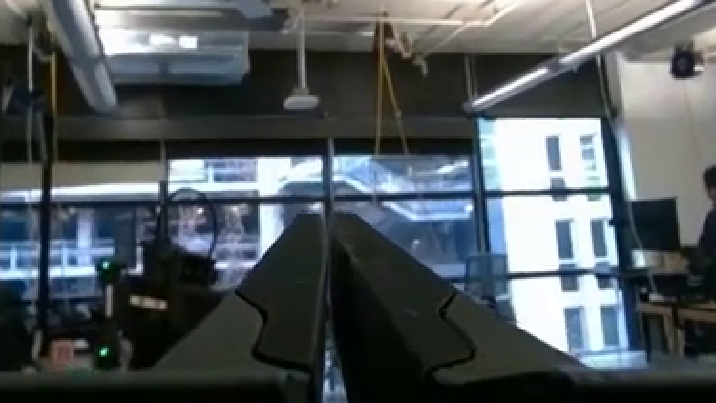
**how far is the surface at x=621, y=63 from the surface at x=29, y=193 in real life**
5.16 meters

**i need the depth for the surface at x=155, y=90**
5.23 meters

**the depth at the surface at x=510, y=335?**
0.07 meters

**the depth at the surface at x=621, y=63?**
5.72 meters

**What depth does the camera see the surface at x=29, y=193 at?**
4.65 meters

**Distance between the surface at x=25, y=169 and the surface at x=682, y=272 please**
4.75 meters

